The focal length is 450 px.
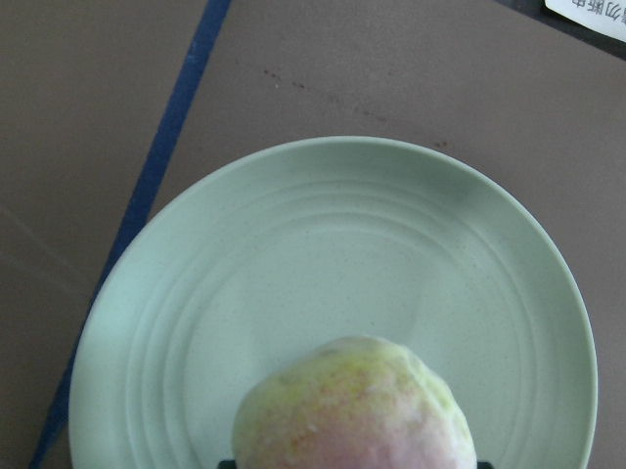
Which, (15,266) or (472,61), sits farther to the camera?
(472,61)

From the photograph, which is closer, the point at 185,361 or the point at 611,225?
the point at 185,361

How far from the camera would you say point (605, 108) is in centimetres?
24.3

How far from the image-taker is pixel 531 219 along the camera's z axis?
211mm

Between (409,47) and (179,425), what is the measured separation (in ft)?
0.69

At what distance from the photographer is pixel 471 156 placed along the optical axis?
23.2 centimetres

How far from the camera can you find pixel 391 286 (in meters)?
0.22

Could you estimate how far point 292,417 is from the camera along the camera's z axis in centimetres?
16.1

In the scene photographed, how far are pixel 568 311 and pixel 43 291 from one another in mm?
243

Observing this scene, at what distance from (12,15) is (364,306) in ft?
0.69

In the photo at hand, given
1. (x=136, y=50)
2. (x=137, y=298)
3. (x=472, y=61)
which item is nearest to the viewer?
(x=137, y=298)

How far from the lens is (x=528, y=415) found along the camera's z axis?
21.7 cm

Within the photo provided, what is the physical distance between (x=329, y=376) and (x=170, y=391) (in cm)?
7.8

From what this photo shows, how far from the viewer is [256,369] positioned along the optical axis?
8.28 inches

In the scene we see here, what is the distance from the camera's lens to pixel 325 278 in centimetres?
21.5

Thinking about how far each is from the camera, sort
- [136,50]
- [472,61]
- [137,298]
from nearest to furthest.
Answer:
[137,298] → [136,50] → [472,61]

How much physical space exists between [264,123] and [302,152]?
3.4 centimetres

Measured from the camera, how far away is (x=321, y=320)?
21.4cm

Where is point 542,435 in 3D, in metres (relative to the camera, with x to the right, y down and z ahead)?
(0.109, 0.097, 0.215)

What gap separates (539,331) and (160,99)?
211mm

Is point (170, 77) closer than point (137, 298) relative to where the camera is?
No

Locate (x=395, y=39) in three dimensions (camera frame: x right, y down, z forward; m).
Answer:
(0.041, -0.098, 0.228)

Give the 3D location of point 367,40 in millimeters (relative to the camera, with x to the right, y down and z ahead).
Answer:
(26, -96, 226)
